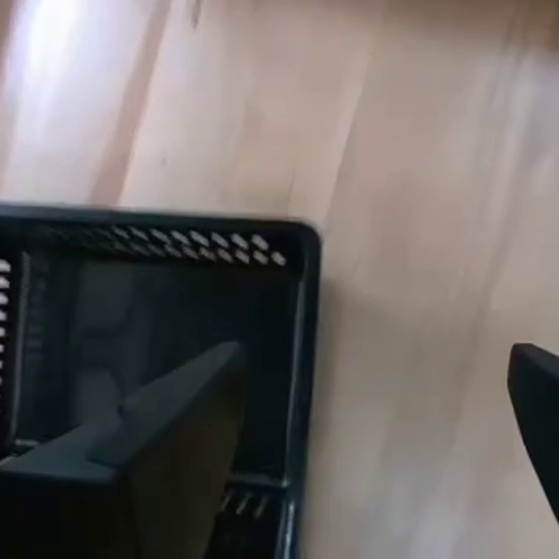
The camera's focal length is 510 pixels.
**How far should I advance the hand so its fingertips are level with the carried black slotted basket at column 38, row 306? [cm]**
10.7 centimeters or so.

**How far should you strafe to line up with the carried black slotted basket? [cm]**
Roughly 14.3 centimeters to the left.

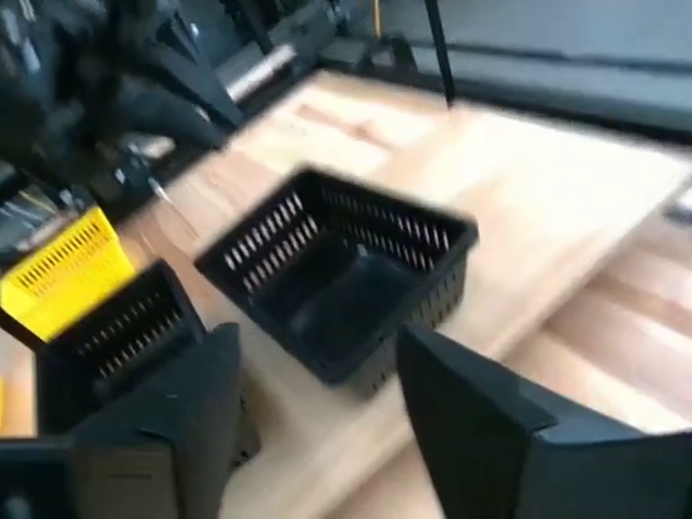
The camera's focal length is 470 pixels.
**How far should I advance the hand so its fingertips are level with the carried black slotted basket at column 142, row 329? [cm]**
21.8 centimeters or so.

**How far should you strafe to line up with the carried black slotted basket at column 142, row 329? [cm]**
Roughly 11.6 centimeters to the left.

